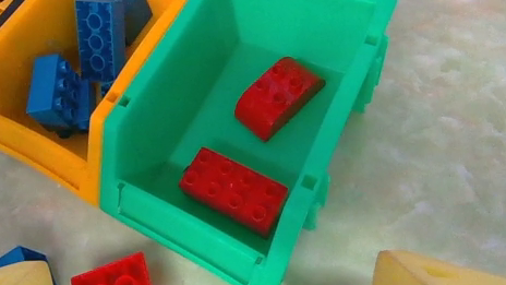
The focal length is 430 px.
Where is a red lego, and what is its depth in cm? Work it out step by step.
Location: (272, 101)
Endpoints: (246, 125), (305, 68)
Apparent size = √((305 - 246)² + (125 - 68)²) = 82 px
Real size ≈ 5.8 cm
Distance from the camera = focal length · real size / apparent size = 430 · 5.8 / 82 = 30.4 cm
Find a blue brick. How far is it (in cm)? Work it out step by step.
Location: (99, 16)
Endpoints: (78, 41), (124, 38)
Apparent size = √((124 - 78)² + (41 - 38)²) = 46 px
Real size ≈ 3.7 cm
Distance from the camera = focal length · real size / apparent size = 430 · 3.7 / 46 = 34.6 cm
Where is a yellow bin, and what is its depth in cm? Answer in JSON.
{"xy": [41, 27], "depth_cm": 32.2}
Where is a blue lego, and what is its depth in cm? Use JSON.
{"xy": [139, 13], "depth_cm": 36.4}
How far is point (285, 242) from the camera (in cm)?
20.4
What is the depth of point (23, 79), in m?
0.323
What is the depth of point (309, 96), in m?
0.299
